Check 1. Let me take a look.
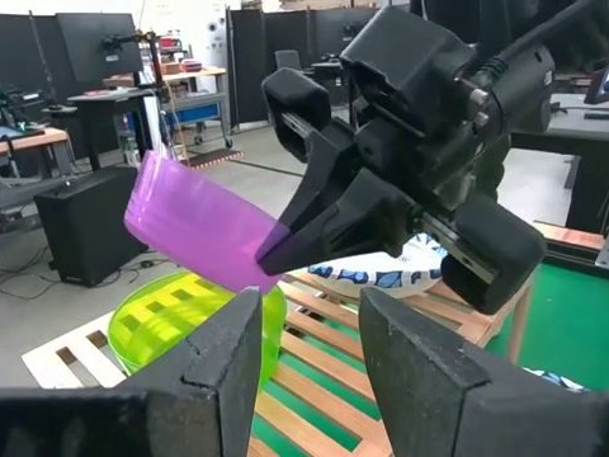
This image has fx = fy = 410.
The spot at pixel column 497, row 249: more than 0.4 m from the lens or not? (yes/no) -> no
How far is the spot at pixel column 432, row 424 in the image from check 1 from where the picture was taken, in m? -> about 0.07 m
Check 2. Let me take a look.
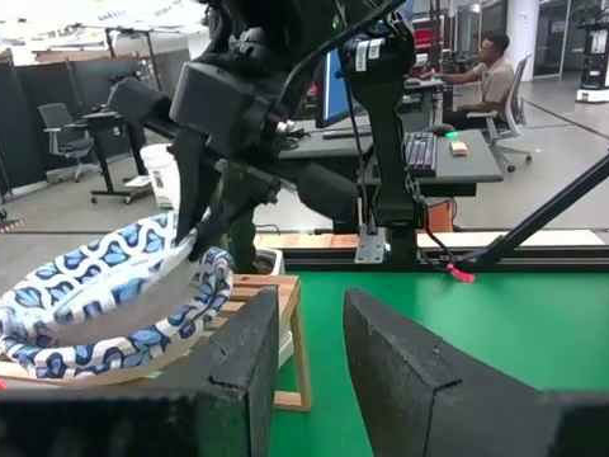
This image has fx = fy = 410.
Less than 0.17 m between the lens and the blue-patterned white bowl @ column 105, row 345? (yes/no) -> no
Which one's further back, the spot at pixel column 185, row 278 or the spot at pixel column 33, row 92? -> the spot at pixel column 33, row 92
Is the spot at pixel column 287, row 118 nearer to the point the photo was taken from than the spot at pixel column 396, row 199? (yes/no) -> yes
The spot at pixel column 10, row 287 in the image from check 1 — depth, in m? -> about 2.55 m
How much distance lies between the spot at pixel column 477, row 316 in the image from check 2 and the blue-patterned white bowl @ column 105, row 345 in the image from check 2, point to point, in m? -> about 0.54 m
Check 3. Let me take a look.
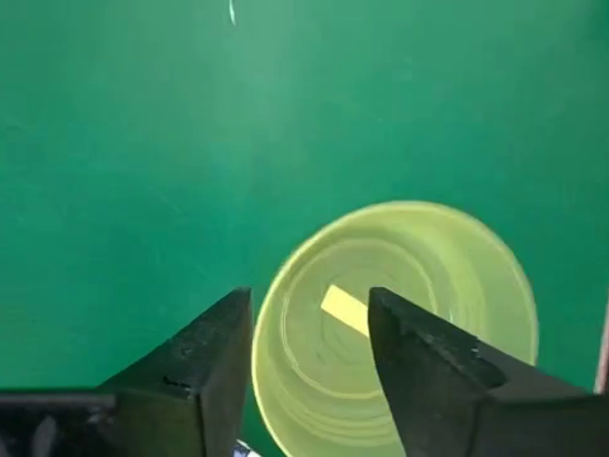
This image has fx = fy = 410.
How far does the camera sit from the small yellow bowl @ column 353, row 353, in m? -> about 0.23 m
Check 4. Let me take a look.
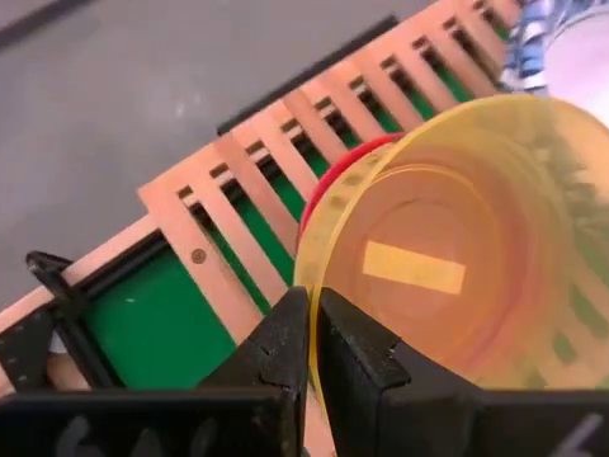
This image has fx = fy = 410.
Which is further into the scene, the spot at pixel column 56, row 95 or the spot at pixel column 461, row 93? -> the spot at pixel column 56, row 95
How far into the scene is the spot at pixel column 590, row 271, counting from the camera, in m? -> about 0.15 m
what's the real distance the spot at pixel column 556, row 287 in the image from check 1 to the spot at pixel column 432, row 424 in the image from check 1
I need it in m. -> about 0.72 m
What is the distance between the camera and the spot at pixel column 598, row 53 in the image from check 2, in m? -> about 5.20 m
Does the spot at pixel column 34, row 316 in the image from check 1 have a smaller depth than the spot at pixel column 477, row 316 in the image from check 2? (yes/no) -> no
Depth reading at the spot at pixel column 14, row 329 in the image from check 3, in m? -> about 0.20 m
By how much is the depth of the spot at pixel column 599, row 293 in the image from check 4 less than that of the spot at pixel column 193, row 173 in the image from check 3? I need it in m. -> 0.06 m
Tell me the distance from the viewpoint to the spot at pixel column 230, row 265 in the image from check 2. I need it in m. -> about 0.32 m
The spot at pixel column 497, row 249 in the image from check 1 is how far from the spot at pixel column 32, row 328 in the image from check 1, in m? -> about 2.57 m
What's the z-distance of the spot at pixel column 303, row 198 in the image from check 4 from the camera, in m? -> about 0.26 m
